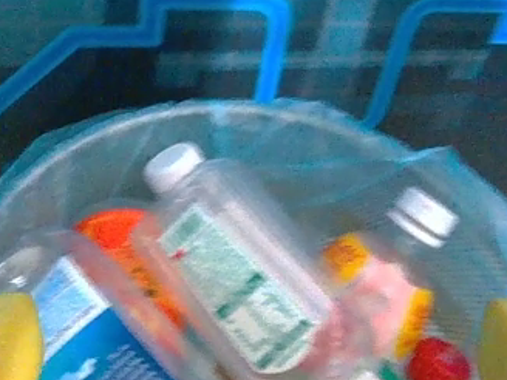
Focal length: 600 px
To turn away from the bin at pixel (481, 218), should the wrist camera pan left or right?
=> left
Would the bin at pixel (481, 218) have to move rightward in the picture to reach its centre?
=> no
